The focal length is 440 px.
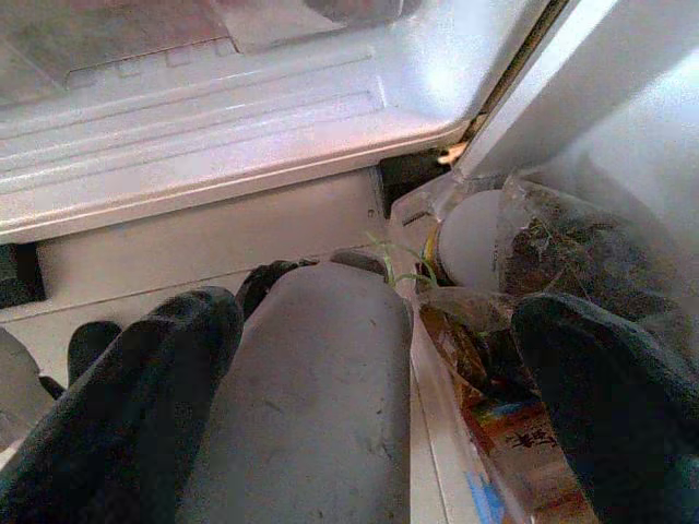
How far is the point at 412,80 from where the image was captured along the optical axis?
1.349 ft

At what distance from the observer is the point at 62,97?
1.392 feet

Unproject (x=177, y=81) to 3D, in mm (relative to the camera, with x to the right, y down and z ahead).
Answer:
(-166, -169, 422)

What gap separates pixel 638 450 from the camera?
6.7cm

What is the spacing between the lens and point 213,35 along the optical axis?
40.7 cm

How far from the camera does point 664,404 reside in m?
0.06

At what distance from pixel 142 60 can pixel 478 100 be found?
1.039 feet

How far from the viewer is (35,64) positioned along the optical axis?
16.01 inches

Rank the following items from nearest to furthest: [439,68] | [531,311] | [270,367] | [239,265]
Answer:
[531,311], [270,367], [439,68], [239,265]

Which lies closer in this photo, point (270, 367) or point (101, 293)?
point (270, 367)

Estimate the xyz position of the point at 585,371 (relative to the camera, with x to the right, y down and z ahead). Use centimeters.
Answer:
(4.2, 2.0, 7.8)

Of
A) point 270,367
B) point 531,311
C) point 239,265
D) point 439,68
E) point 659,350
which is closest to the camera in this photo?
point 659,350

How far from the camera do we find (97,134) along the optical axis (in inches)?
16.73

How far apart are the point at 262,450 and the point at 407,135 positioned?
0.37 meters

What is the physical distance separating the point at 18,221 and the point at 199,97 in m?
0.23

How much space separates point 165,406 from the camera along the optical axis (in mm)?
68

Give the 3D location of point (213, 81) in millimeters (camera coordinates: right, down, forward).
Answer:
(-131, -168, 421)

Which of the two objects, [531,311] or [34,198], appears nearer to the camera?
[531,311]

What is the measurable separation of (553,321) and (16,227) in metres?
0.54

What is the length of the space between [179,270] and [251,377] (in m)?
0.45

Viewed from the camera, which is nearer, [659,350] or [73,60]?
[659,350]

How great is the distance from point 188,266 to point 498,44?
1.335ft

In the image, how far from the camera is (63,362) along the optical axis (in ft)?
1.76
